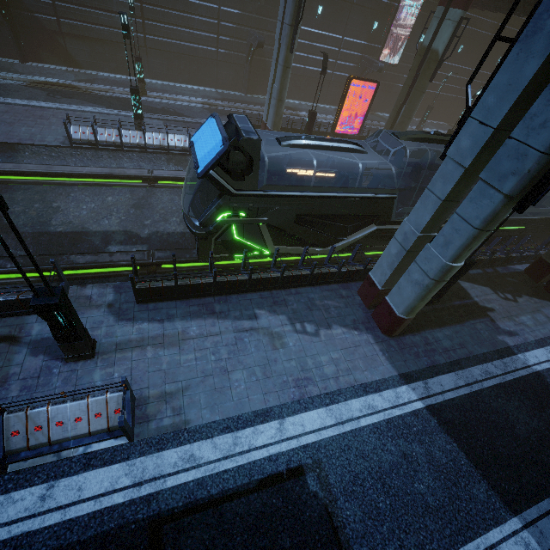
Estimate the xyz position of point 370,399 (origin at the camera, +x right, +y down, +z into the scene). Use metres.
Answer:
(2.84, 3.69, 8.16)

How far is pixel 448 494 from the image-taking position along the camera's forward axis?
6.85 m

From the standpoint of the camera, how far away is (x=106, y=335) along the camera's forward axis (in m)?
7.92

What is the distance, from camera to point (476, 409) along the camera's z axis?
861 centimetres

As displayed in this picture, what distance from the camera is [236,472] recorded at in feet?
20.7

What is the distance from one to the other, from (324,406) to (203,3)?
30.6m

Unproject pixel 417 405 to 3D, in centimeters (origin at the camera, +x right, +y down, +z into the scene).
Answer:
(430, 394, 832)

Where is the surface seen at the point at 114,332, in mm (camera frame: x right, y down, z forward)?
(-4685, 1671, 8039)

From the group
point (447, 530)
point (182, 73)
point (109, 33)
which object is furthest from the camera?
point (182, 73)

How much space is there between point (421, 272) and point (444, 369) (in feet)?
12.7

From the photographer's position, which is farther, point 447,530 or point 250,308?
point 250,308

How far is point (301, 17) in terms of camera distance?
46.6 feet

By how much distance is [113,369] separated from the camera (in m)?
7.33

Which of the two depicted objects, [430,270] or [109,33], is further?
[109,33]

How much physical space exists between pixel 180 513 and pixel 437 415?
7.32 meters

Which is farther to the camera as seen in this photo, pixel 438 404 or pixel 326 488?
pixel 438 404

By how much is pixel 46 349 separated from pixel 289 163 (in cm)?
968

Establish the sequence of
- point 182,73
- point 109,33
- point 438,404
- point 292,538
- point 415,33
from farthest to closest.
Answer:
point 415,33 > point 182,73 > point 109,33 > point 438,404 > point 292,538

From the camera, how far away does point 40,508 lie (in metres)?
5.33

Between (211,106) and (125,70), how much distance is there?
340 inches

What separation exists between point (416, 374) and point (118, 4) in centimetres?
3164

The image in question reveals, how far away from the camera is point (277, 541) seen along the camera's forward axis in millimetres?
5652

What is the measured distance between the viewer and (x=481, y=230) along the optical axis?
6582 millimetres
